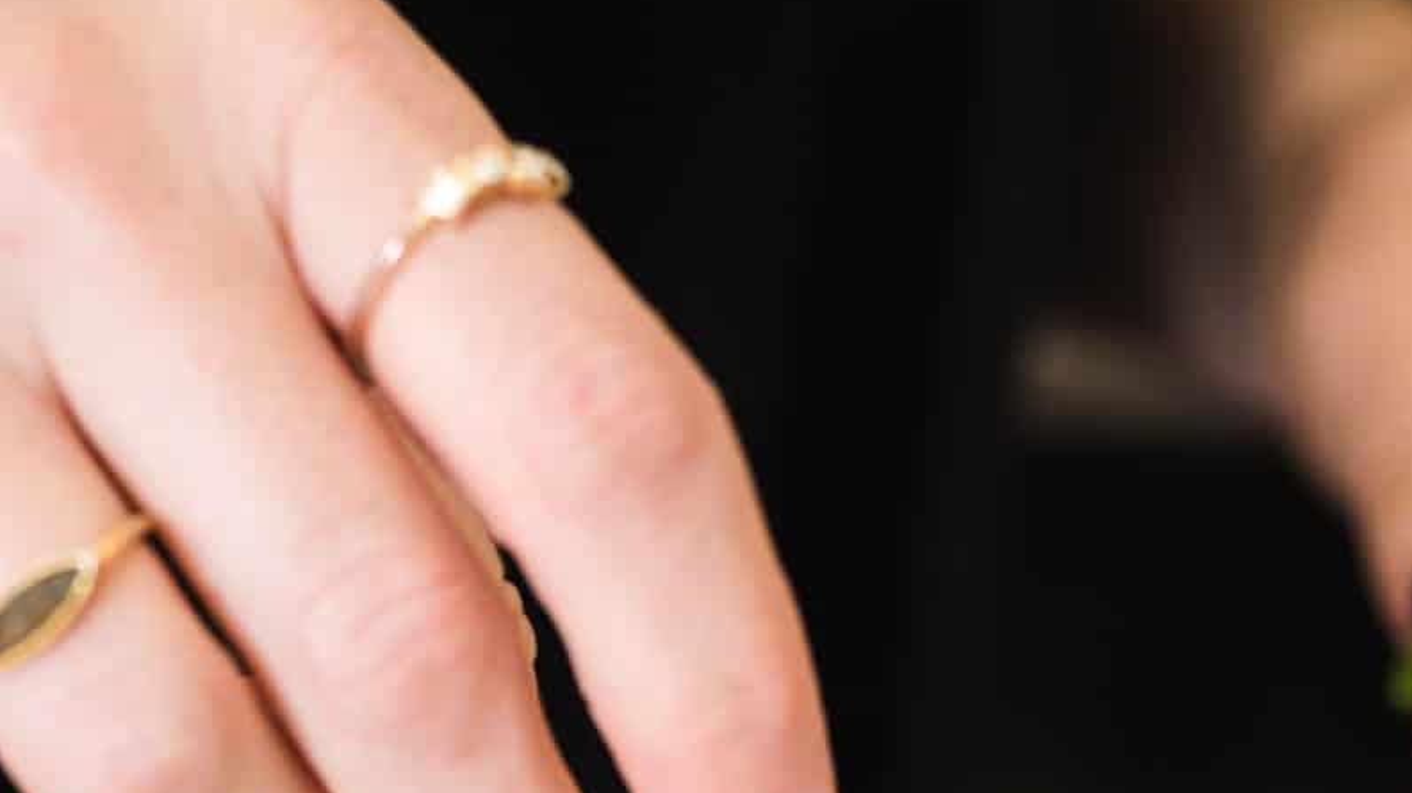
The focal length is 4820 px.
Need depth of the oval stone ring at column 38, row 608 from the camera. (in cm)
around 37.0 cm
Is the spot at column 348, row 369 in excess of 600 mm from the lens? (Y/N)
N
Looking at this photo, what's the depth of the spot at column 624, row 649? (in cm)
around 37.7 cm
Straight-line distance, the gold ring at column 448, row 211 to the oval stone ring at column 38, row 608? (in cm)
around 4.5 cm
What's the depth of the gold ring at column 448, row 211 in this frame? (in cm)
around 37.4 cm
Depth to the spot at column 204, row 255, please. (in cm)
around 37.3 cm
